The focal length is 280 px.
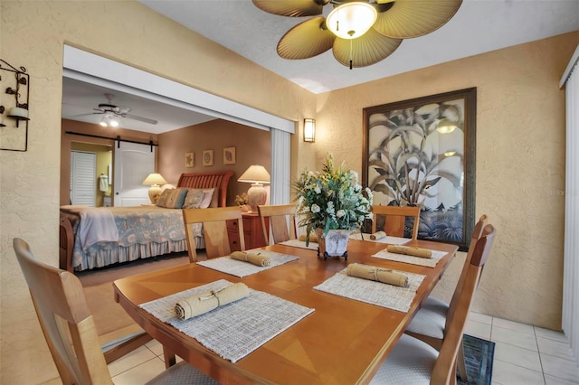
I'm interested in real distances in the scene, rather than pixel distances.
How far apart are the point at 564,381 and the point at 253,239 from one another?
2964 millimetres

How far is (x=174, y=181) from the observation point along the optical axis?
652cm

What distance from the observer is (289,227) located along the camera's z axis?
2.40m

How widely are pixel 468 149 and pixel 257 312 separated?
2.78 metres

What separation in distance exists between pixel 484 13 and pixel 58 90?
3028 millimetres

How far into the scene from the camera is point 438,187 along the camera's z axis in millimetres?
2910

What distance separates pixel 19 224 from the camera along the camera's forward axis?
5.20ft

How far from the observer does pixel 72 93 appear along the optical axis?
4.20m

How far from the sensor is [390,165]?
3.22m

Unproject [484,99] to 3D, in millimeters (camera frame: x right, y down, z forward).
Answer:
(1898, -903, 2682)

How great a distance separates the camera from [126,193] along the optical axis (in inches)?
256

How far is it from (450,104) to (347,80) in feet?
3.87

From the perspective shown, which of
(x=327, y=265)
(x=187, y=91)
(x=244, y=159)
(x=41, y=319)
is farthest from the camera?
(x=244, y=159)

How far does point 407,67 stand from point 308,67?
3.55 ft

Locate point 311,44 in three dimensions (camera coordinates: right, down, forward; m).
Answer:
(0.13, -0.88, 1.64)

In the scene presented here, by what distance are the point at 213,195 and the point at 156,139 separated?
10.4 ft

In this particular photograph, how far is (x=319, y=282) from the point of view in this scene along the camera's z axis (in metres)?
1.17

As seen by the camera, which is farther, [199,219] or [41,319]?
[199,219]

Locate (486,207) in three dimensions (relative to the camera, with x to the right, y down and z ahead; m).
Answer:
(1.91, 0.14, 2.67)

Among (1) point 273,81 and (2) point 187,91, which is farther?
(1) point 273,81

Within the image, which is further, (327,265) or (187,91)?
(187,91)

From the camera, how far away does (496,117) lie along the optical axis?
2.63m

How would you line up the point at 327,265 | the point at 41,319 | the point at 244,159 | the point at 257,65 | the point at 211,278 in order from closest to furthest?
the point at 41,319 → the point at 211,278 → the point at 327,265 → the point at 257,65 → the point at 244,159
